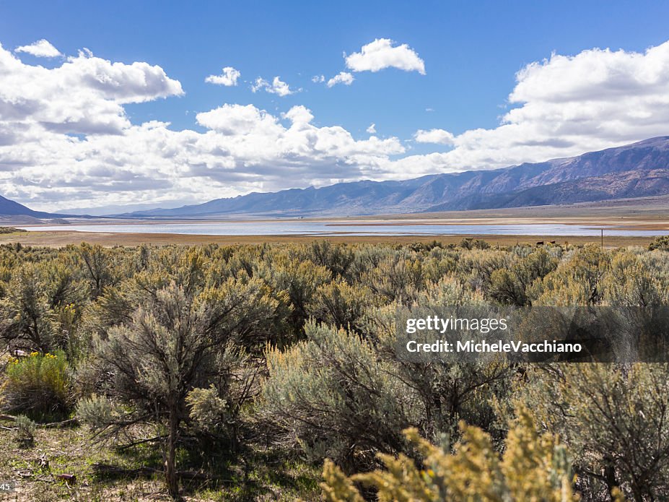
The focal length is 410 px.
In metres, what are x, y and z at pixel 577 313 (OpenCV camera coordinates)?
(4.23, 1.10, 7.26)

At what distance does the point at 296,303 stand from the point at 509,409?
7.26 metres

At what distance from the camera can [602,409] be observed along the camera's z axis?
3558mm

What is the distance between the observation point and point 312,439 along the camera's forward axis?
514 centimetres

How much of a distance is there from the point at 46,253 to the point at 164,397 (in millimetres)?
28059

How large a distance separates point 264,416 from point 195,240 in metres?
62.2

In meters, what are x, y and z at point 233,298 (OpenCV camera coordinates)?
(-1.74, 0.82, 7.01)

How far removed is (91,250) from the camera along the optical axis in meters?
16.7

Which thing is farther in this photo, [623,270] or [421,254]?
[421,254]

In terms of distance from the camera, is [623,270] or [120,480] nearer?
[120,480]

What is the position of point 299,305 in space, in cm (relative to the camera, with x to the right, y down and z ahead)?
(-94, 149, 1108)

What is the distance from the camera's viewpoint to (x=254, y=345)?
9.46m

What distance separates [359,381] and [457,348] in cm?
127

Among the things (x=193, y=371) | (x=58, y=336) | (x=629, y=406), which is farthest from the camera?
(x=58, y=336)

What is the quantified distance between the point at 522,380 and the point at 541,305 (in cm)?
330

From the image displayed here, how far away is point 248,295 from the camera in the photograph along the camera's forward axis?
7541mm

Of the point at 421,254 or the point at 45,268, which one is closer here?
the point at 45,268

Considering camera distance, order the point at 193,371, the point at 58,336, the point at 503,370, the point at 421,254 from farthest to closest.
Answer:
the point at 421,254 → the point at 58,336 → the point at 193,371 → the point at 503,370

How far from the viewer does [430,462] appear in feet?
5.46

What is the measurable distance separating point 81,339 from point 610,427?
343 inches

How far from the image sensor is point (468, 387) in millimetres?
4703

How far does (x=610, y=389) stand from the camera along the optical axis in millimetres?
3558

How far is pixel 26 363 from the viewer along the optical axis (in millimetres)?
6917
